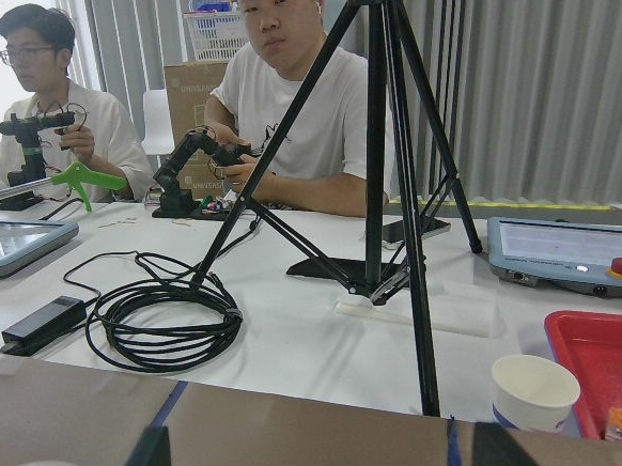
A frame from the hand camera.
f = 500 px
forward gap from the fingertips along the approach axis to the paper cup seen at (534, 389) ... 26.6 centimeters
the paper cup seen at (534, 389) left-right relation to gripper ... right
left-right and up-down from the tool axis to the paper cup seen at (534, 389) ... right by 20.8 centimeters, down by 8.8 centimeters
